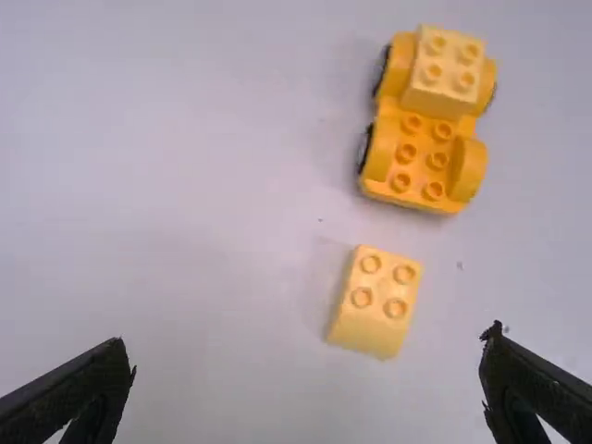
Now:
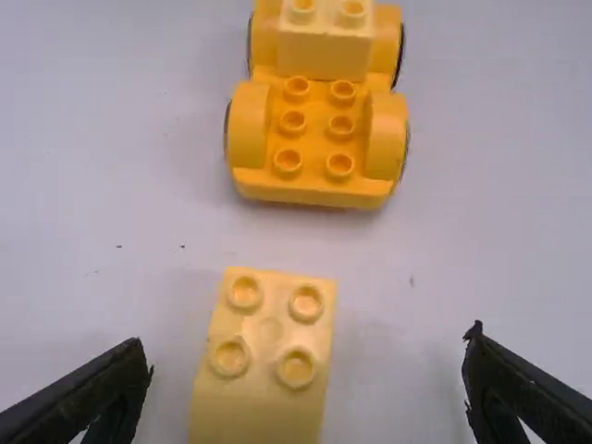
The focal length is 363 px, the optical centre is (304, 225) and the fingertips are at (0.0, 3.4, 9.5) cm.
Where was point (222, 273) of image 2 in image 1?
[356, 247]
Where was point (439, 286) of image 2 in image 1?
[477, 272]
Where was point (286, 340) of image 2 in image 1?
[392, 292]
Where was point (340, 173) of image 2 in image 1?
[434, 196]
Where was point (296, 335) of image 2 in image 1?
[397, 290]
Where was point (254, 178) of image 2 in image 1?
[378, 187]
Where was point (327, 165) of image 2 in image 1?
[426, 188]
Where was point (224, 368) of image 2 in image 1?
[358, 301]
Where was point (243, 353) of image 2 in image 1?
[369, 296]
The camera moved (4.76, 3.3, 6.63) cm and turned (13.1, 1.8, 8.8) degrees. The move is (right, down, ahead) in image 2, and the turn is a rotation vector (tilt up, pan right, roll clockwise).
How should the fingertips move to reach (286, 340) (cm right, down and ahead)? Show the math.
Same point in image 1: (392, 292)
Lens distortion: small
Without the rotation = (392, 292) rotated by (-13.1, -1.8, -8.8) degrees = (402, 367)
Shift in x = 402 - 286 = 116 px
Pixels from centre = 402 - 304 = 98 px
Depth = (focal length * move right - pixels from centre * move ahead) / shift = (363 * 4.76 - 98 * 6.63) / 116 = (1727.88 - 649.74) / 116 = 1078.14 / 116 = 9.3 cm
Right of the camera = (x - centre x) * depth / focal length = (286 - 304) * 9.3 / 363 = -0.5 cm
Down from the camera = (y - centre y) * depth / focal length = (340 - 225) * 9.3 / 363 = 2.9 cm
From the fingertips = (right, down, depth) - fingertips = (-0.5, 2.9, 9.3) - (0.0, 3.4, 9.5) = (-0.5, -0.5, -0.2) cm
Between the fingers? yes
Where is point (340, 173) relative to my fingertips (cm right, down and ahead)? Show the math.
Same point in image 1: (434, 196)
Lens distortion: small
Without the rotation = (434, 196) rotated by (-13.1, -1.8, -8.8) degrees = (422, 260)
Shift in y = 260 - 173 = 87 px
Pixels from centre = 260 - 225 = 35 px
Depth = (focal length * move down - pixels from centre * move ahead) / shift = (363 * 3.3 - 35 * 6.63) / 87 = (1197.9 - 232.05) / 87 = 965.85 / 87 = 11.1 cm
Right of the camera = (x - centre x) * depth / focal length = (340 - 304) * 11.1 / 363 = 1.1 cm
Down from the camera = (y - centre y) * depth / focal length = (173 - 225) * 11.1 / 363 = -1.6 cm
From the fingertips = (right, down, depth) - fingertips = (1.1, -1.6, 11.1) - (0.0, 3.4, 9.5) = (1.1, -5.0, 1.6) cm
Between the fingers? no
